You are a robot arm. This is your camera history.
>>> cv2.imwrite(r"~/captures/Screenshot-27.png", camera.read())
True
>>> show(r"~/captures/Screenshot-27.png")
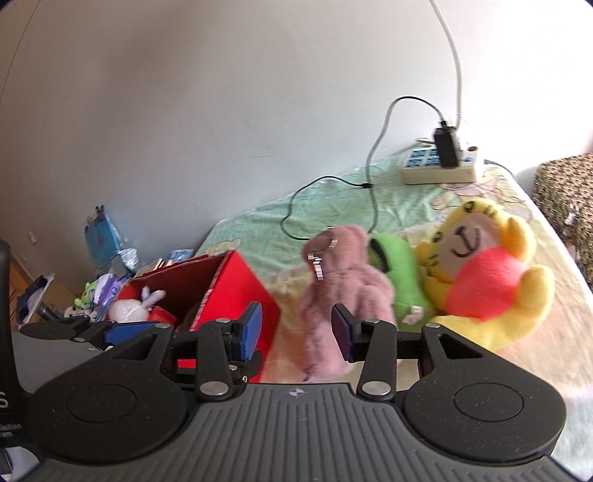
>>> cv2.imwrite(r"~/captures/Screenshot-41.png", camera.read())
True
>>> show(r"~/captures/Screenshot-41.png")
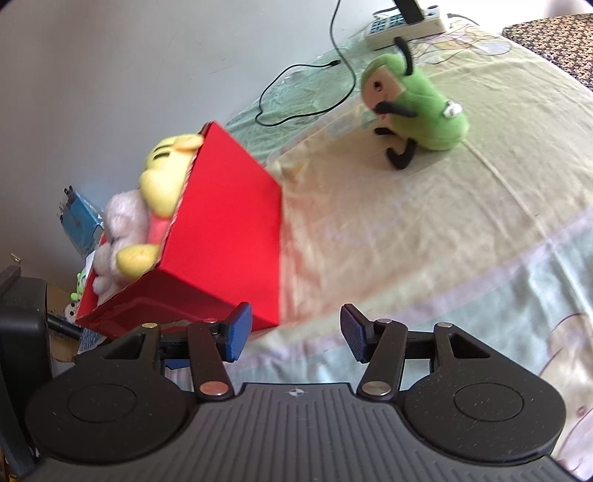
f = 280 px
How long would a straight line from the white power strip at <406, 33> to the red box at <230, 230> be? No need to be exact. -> 45 cm.
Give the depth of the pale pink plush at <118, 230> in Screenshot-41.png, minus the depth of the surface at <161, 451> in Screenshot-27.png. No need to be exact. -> 19 cm.
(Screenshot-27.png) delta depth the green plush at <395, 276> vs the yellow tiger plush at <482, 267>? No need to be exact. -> 5 cm.
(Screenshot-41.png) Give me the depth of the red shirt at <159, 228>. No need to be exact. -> 21 cm.
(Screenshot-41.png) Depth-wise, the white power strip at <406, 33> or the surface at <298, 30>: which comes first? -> The white power strip at <406, 33>.
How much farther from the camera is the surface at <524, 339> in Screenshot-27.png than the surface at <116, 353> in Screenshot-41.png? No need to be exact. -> 13 cm.
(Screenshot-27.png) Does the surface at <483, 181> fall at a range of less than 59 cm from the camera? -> Yes.
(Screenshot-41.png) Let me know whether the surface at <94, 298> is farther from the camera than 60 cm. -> No.
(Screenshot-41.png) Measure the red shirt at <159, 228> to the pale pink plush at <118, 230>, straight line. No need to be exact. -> 6 cm.
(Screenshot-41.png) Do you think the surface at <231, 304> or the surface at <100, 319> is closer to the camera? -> The surface at <231, 304>.
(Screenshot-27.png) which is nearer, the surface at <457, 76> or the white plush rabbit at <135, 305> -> The white plush rabbit at <135, 305>.
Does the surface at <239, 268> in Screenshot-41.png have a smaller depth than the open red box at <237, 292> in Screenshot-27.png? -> Yes.
